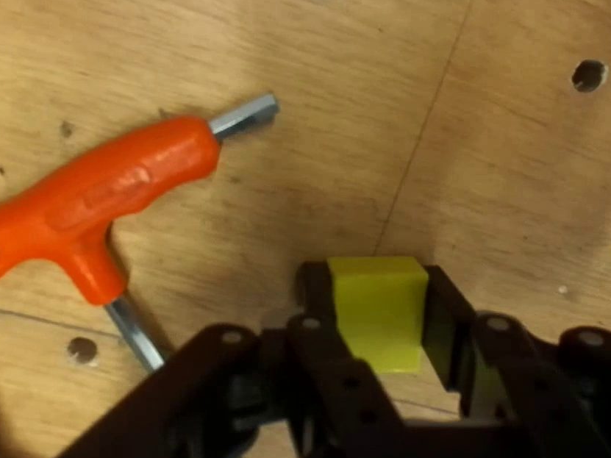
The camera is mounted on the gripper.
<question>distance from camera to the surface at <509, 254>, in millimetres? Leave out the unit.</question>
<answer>171</answer>
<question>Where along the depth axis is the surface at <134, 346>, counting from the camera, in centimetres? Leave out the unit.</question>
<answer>16.0</answer>
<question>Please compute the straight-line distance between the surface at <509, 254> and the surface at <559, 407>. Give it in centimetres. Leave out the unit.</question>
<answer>8.3</answer>
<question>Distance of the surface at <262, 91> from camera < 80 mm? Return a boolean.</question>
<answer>false</answer>
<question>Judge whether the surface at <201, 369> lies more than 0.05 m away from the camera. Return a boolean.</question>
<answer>true</answer>
